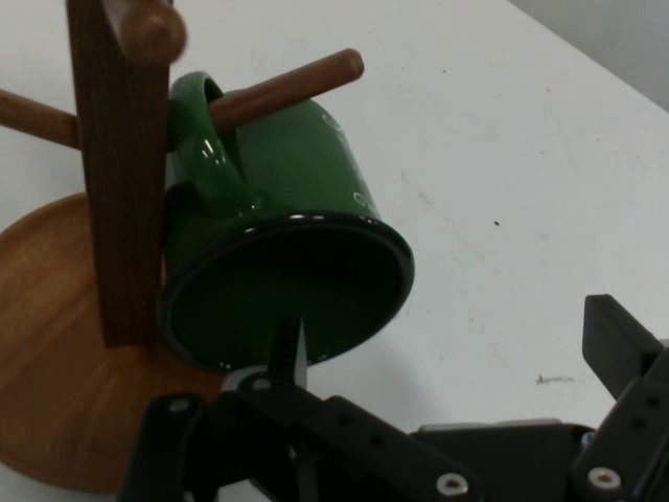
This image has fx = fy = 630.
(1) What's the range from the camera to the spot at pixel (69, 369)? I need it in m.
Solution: 0.265 meters
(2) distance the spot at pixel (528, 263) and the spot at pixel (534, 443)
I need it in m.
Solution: 0.276 meters
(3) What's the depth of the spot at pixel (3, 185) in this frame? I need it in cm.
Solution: 33.2 centimeters
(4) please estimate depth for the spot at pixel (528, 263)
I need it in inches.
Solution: 14.7 inches
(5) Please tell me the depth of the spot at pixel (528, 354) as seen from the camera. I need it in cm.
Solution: 33.4 centimeters
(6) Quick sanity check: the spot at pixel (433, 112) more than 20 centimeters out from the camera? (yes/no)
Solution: yes
